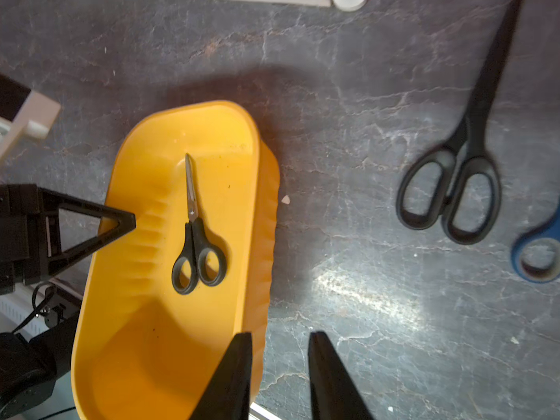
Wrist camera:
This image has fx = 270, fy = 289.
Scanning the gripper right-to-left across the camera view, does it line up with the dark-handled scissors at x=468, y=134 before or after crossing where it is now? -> before
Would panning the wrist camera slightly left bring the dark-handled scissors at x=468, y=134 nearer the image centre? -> no
